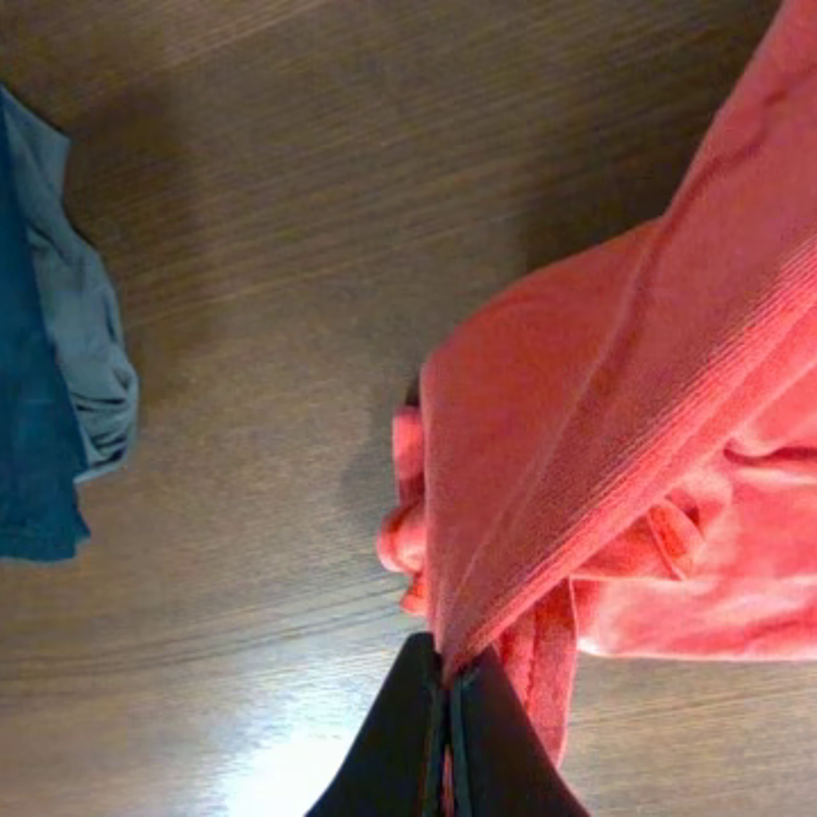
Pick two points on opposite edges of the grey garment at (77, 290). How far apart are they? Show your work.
Real size ≈ 15.9 cm
Endpoints: (39, 118), (117, 466)
Size in pixels = sqrt((117 - 39)^2 + (466 - 118)^2) = 357 px
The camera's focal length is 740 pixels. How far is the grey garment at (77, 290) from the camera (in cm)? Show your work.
Distance = focal length * real size / size in pixels = 740 * 15.9 / 357 = 33.0 cm
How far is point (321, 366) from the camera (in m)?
0.333
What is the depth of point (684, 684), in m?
0.329
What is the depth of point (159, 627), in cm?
37.9
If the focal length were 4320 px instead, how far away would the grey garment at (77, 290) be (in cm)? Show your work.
Distance = focal length * real size / size in pixels = 4320 * 15.9 / 357 = 192.4 cm
